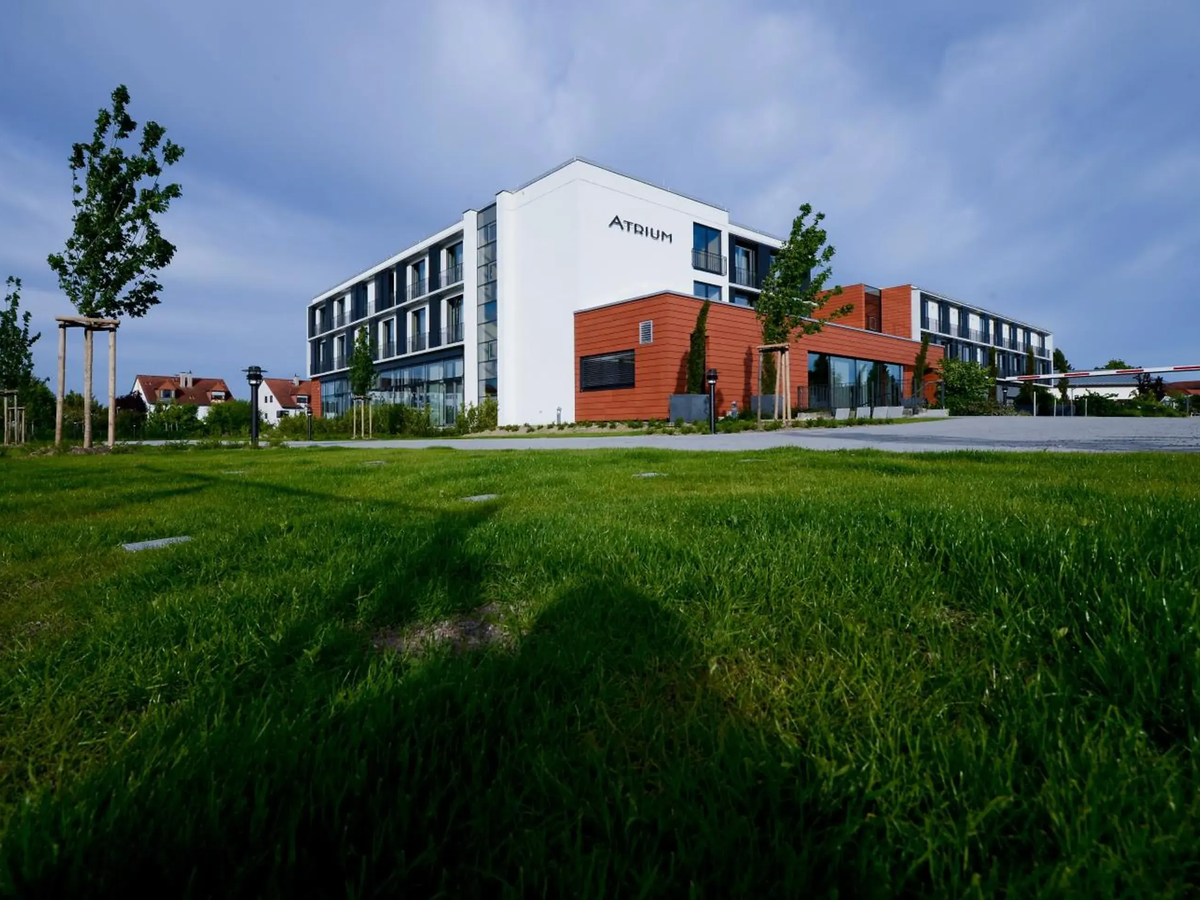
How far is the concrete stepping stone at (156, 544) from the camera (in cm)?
313.9
